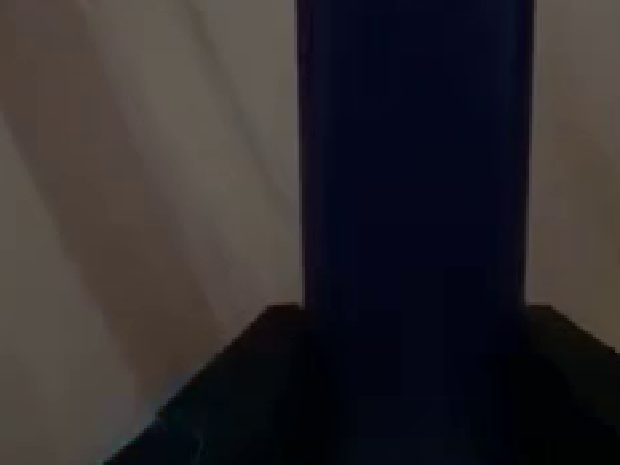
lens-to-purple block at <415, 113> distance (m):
0.088
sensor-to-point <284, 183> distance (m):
0.190
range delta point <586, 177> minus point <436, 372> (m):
0.088
